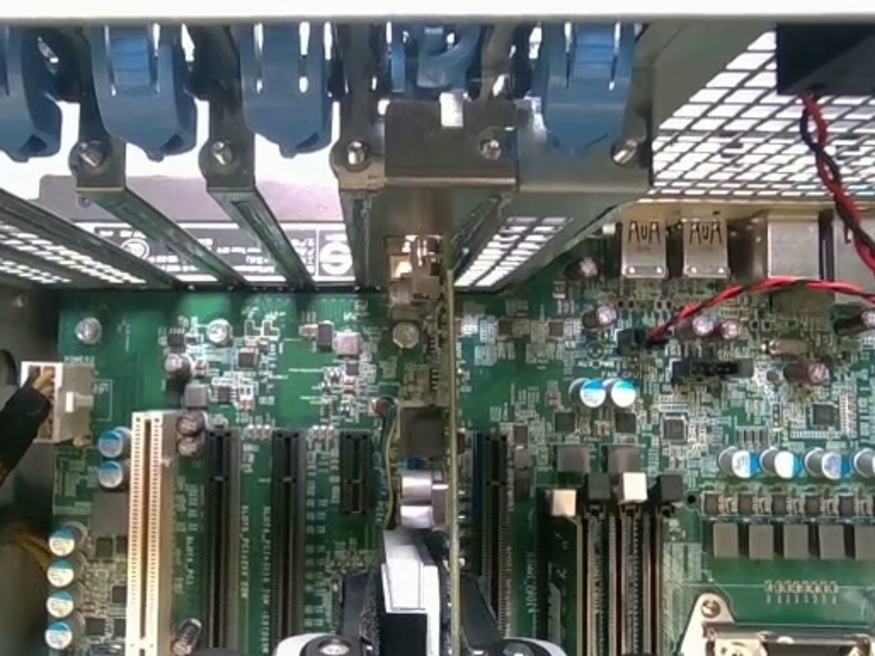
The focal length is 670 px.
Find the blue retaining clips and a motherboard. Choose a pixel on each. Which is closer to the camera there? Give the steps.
Blue retaining clips: pixel (283, 80), depth ≈ 9.0 cm
Motherboard: pixel (290, 351), depth ≈ 21.2 cm
Compare the depths: 9.0 < 21.2
Closer to the camera: blue retaining clips
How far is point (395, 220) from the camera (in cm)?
12.2
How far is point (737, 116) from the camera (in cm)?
12.4
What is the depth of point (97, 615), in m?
0.207
